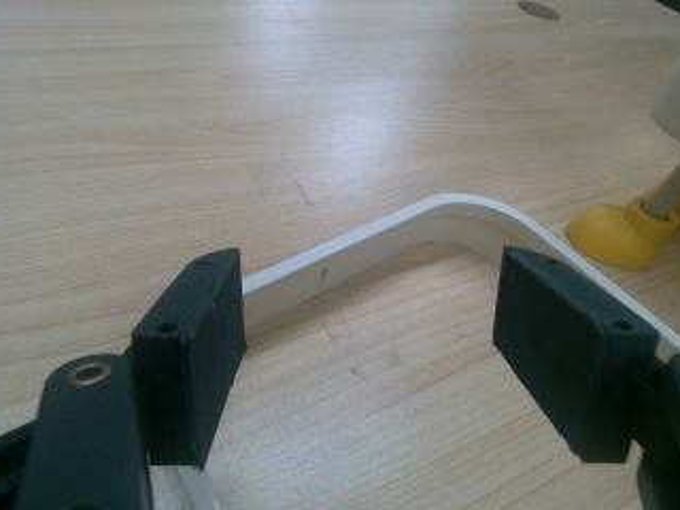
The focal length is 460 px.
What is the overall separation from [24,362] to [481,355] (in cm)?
17.3

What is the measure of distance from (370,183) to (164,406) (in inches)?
7.96

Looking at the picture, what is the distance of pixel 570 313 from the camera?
0.260ft

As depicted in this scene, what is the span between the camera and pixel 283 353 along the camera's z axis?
17.7 centimetres

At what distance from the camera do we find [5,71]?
10.22 inches

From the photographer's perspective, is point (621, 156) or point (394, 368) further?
point (621, 156)

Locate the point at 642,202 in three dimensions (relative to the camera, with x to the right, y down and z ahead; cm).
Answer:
(15.7, -2.7, 24.3)

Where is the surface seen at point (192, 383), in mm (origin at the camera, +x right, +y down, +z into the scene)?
(-22, 19, 69)

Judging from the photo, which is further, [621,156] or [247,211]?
[621,156]

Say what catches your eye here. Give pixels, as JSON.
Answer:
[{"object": "white ring", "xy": [383, 241]}]

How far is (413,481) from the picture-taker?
156 mm

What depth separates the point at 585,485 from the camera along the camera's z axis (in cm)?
16.8

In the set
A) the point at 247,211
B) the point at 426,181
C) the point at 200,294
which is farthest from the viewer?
the point at 426,181

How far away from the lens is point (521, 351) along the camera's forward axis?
9.4 cm

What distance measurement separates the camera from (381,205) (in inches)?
9.72

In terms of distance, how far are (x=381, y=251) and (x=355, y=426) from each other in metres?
0.081

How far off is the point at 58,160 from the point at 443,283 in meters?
0.196

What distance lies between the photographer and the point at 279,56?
33.4 centimetres
